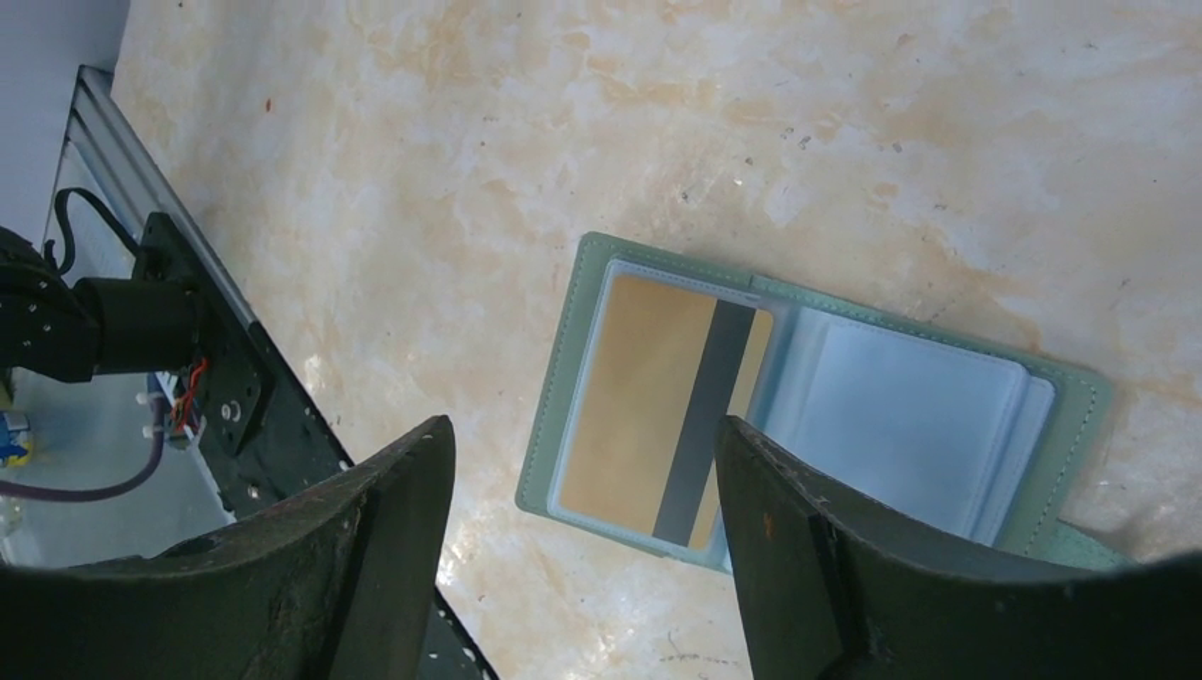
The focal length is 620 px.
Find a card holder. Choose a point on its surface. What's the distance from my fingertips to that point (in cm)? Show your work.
Where the fingertips would meet: at (585, 429), depth ≈ 14.9 cm
Card holder: at (695, 340), depth ≈ 20.1 cm
Ahead = object depth − fingertip depth = 20.1 − 14.9 = 5.2 cm
Right of the fingertips ≈ 3.5 cm
Down from the fingertips ≈ -2.2 cm
Straight-line distance = √(ahead² + right² + down²) = √(5.2² + 3.5² + (-2.2)²) = 6.6 cm
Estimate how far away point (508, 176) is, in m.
0.271
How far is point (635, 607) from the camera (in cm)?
24.4
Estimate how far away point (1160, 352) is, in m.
0.153
